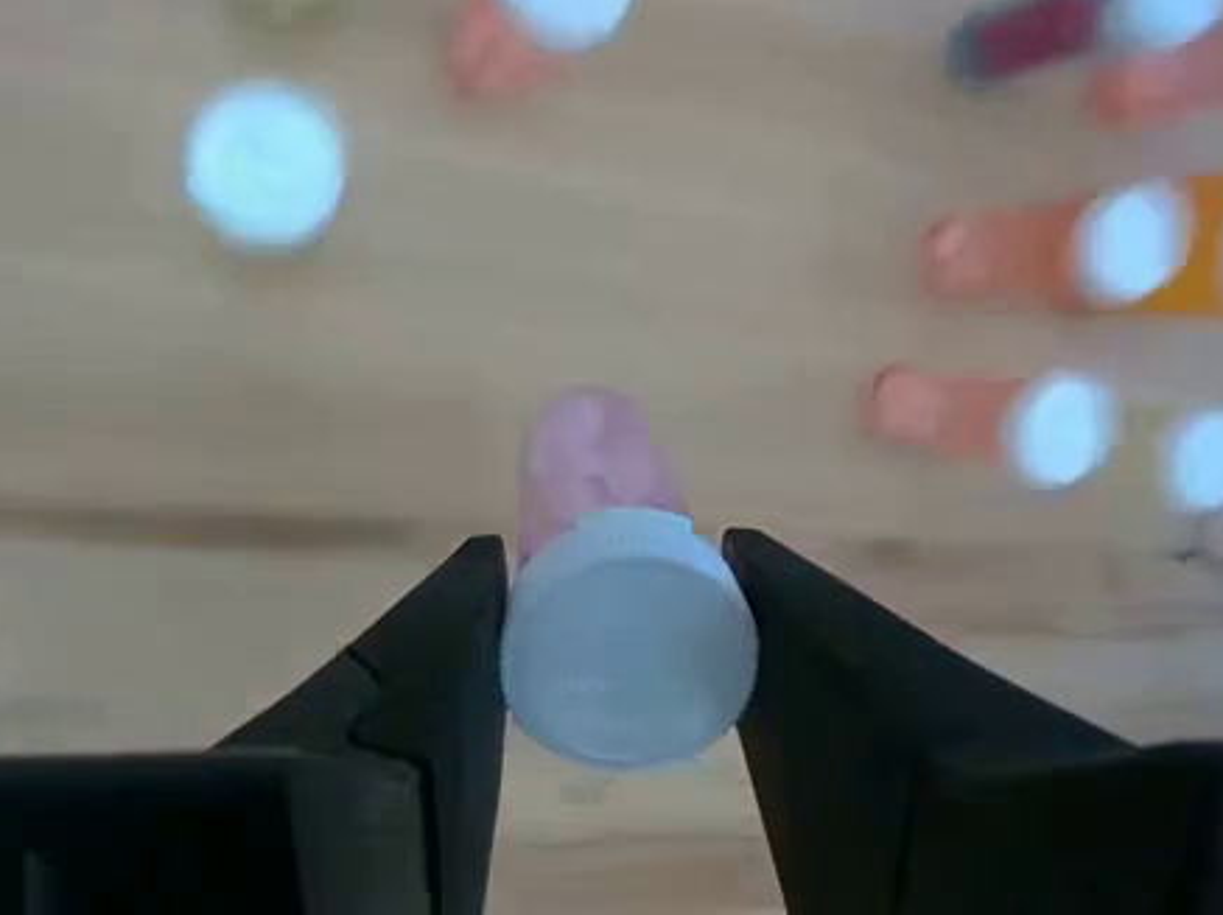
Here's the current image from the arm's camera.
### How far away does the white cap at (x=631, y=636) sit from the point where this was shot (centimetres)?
9.0

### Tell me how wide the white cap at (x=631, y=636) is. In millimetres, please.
24

